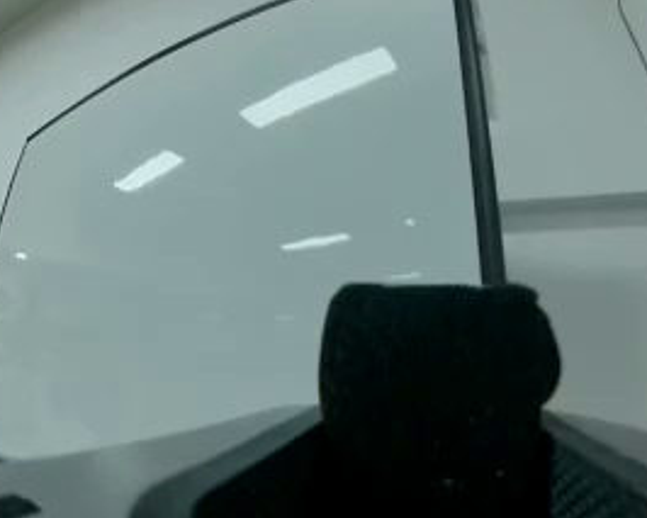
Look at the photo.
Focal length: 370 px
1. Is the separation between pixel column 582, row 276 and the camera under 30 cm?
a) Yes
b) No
b) No
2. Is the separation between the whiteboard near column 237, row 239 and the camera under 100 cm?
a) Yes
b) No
a) Yes
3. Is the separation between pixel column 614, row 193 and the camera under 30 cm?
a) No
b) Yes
a) No
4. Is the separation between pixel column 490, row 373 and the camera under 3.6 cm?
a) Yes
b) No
b) No
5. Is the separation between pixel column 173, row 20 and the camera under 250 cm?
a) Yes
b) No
a) Yes
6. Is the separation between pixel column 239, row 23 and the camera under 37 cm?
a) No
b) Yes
a) No
